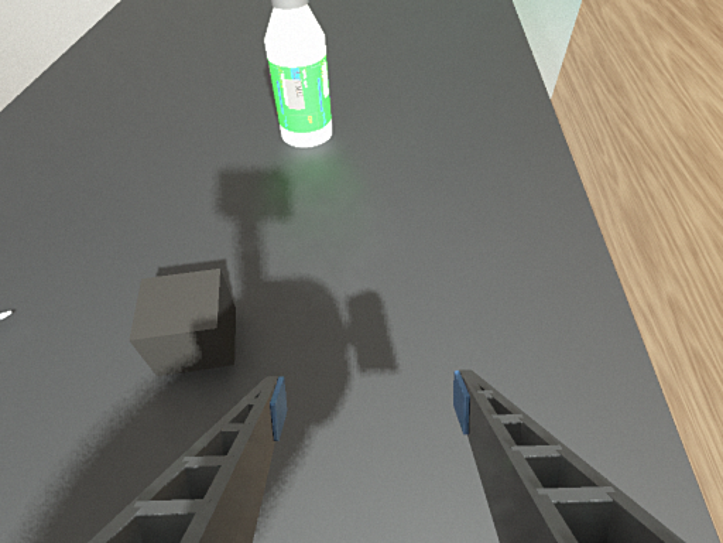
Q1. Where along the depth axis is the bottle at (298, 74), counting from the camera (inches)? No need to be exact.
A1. About 15 inches.

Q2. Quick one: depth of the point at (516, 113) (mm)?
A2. I'd estimate 475 millimetres.

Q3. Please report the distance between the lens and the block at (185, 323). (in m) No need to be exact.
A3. 0.26 metres, roughly.

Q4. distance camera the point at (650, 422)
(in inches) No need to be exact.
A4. 10 inches from the camera.

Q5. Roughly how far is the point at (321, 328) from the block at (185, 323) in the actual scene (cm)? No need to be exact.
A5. They're about 9 centimetres apart.

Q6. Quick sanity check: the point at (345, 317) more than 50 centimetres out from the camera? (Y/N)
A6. N

